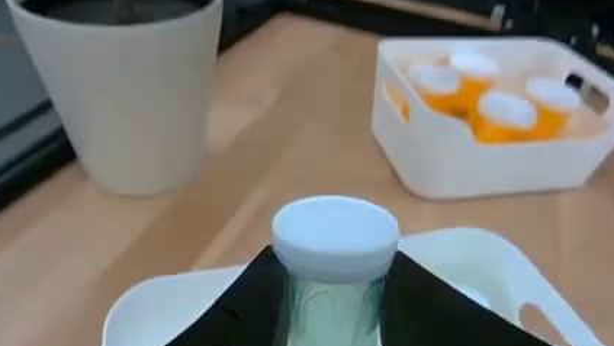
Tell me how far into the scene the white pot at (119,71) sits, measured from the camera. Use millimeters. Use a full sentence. The white pot at (119,71) sits 281 millimeters from the camera.
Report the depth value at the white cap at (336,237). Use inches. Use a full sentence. In this image, the depth of the white cap at (336,237) is roughly 3.7 inches.
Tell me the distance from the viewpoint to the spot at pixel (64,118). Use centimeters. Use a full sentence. In camera coordinates, the spot at pixel (64,118) has a depth of 32.2 centimeters.
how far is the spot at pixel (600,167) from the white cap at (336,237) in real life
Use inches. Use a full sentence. distance from the white cap at (336,237) to the spot at pixel (600,167) is roughly 17.9 inches
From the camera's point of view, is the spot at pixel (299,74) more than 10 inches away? Yep.
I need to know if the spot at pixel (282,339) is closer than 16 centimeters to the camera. Yep.
